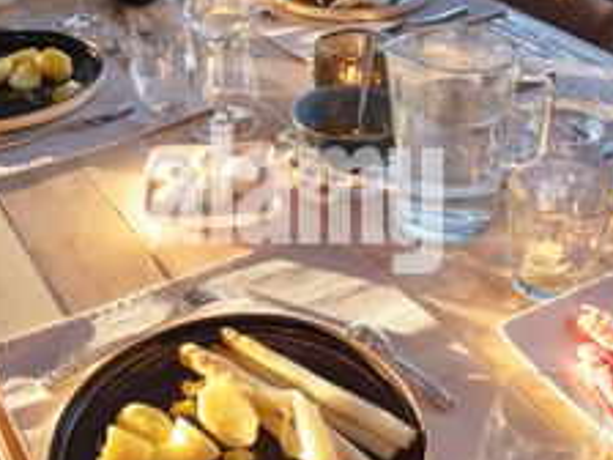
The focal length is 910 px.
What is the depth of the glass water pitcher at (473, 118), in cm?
96.7
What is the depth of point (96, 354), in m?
0.816
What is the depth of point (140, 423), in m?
0.698
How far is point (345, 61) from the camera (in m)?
1.125
